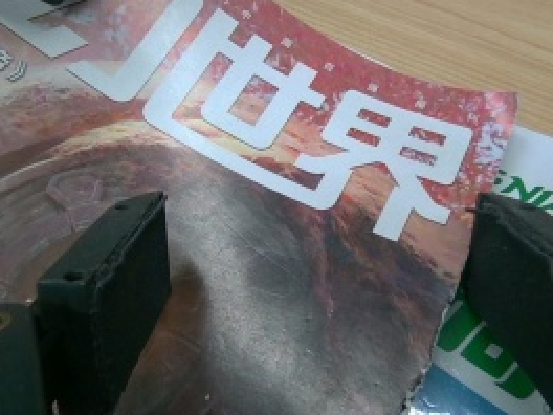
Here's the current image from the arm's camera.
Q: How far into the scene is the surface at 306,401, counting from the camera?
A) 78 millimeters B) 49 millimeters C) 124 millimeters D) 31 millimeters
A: A
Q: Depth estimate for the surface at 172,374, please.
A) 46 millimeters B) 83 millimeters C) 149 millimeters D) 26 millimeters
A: B
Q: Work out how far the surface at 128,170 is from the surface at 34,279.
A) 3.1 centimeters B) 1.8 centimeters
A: A
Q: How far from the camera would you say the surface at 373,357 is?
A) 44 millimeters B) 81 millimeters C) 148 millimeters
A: B
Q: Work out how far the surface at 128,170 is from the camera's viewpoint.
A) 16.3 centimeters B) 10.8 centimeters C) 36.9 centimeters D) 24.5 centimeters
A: B
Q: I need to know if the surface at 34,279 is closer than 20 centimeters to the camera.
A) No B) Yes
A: B
